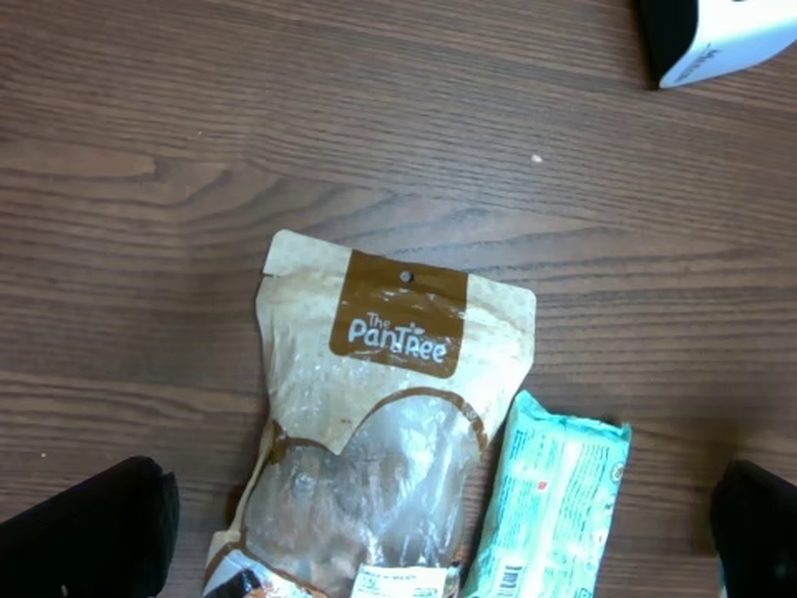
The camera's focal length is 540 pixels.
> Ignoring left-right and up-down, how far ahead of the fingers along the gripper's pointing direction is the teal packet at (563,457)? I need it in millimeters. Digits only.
163
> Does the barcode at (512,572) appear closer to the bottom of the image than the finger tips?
Yep.
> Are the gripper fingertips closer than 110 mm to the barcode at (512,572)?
Nope.
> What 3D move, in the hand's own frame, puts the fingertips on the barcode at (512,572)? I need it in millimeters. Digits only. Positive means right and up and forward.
[49, -199, 134]
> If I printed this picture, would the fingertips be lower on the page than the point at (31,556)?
Nope.
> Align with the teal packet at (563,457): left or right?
right
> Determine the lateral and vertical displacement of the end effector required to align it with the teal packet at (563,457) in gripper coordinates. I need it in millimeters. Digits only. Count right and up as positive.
[77, -141]
